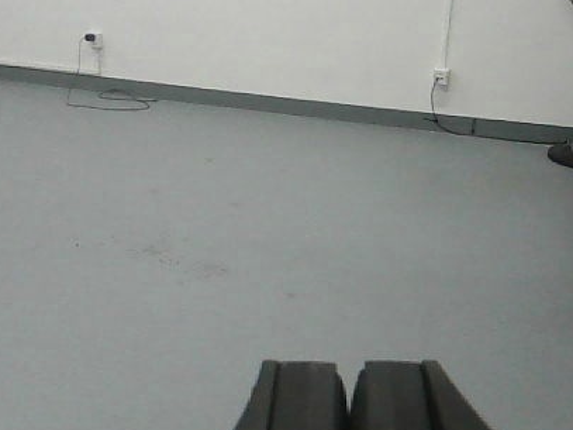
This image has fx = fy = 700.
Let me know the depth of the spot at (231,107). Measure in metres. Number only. 4.16
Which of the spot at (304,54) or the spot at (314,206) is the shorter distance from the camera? spot at (314,206)
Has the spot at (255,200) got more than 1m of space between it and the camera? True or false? true
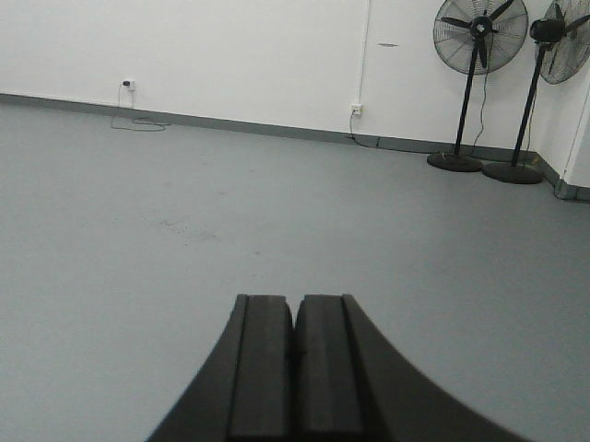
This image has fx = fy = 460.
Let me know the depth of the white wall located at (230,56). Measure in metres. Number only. 3.84
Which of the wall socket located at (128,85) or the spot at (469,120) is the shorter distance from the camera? spot at (469,120)
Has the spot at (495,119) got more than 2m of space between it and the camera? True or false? true
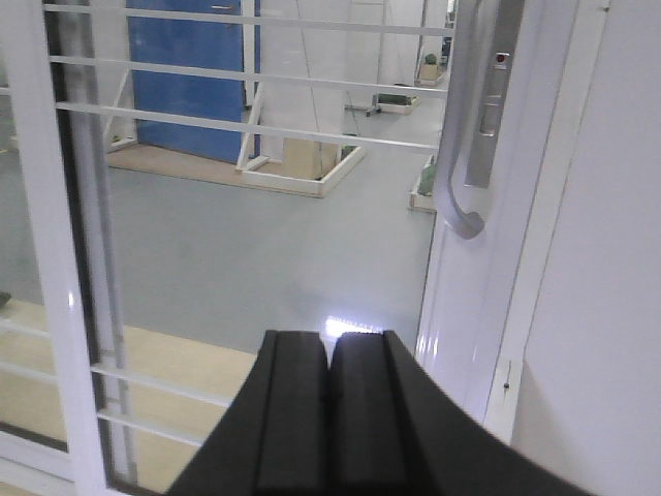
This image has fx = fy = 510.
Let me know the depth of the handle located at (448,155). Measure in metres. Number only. 0.56
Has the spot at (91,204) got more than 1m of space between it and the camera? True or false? false
